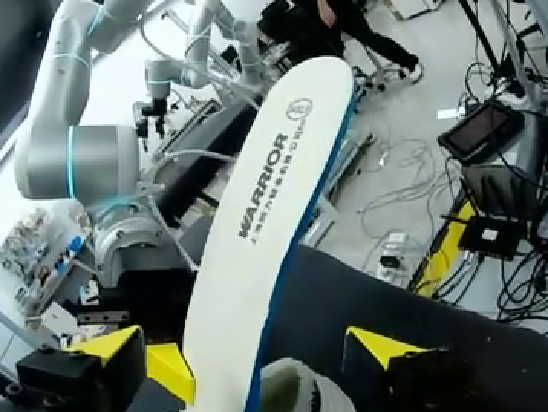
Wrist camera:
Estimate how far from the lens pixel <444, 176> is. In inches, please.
I'd estimate 51.9 in.
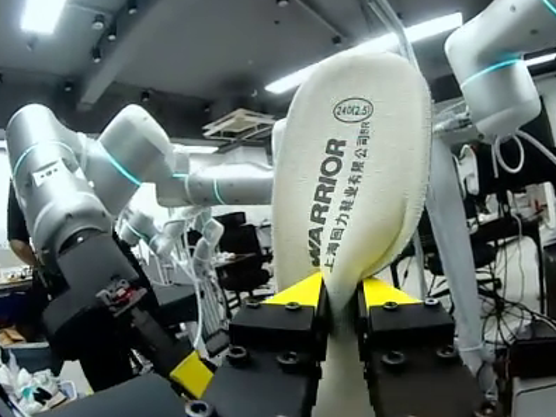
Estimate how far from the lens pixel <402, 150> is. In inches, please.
I'd estimate 4.6 in.
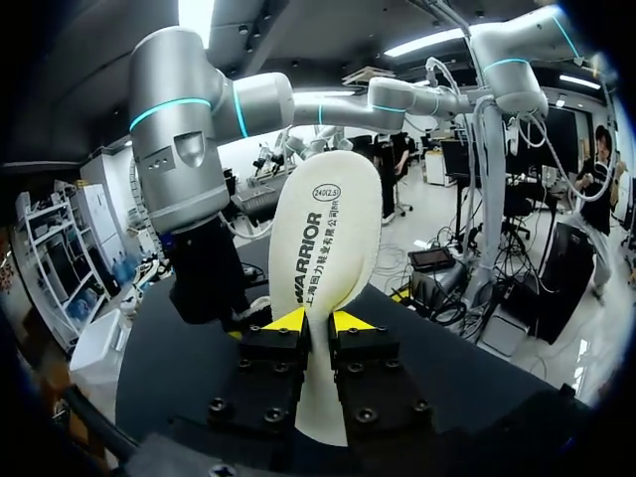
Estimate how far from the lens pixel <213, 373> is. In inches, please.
I'd estimate 11.5 in.
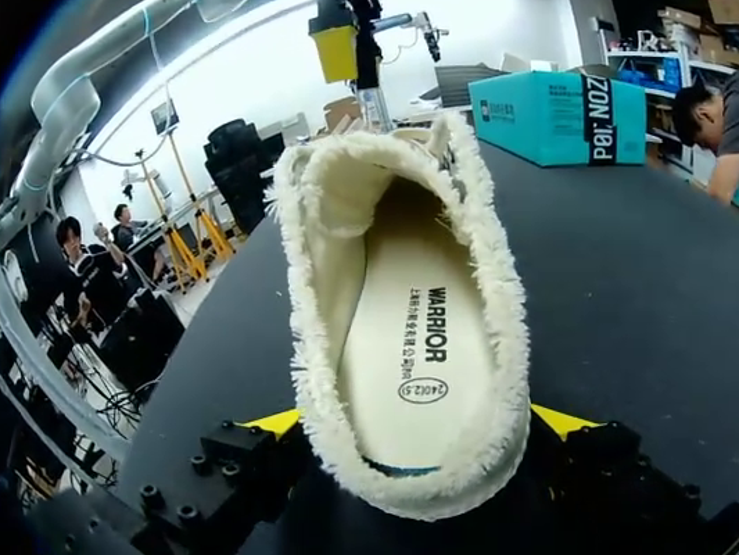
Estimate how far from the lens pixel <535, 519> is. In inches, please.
I'd estimate 2.5 in.
